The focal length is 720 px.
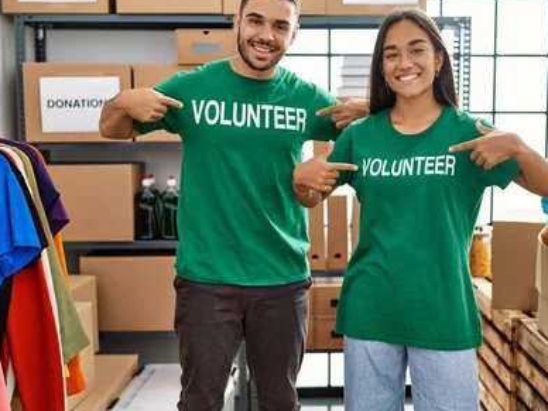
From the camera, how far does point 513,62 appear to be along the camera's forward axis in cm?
353

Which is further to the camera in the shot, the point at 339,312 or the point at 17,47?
the point at 17,47

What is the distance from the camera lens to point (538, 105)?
11.7ft

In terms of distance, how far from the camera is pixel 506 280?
7.24 ft

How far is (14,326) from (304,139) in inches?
34.4

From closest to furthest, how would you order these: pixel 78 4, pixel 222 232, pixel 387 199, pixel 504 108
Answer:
pixel 387 199, pixel 222 232, pixel 78 4, pixel 504 108

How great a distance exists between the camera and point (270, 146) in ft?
6.22

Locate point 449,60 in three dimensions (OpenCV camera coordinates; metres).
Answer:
(0.41, -0.34, 1.64)

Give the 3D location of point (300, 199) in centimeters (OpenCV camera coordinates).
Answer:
(7, -1, 183)

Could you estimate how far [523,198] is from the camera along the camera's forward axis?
11.7 feet

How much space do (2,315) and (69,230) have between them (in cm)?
118

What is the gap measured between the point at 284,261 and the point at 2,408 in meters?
0.75

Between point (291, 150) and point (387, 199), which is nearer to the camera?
point (387, 199)

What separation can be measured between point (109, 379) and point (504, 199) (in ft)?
6.93

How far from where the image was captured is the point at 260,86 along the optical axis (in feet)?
6.31

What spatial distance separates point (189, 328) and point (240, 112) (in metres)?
0.59

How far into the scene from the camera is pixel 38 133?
2.96 metres

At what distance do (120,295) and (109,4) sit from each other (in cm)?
117

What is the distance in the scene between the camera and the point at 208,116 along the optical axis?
6.20 ft

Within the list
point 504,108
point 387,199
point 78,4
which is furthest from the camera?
point 504,108

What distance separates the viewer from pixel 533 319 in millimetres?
2086

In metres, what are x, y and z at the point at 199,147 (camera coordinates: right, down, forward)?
(-0.19, -0.15, 1.91)

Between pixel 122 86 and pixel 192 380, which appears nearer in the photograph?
pixel 192 380
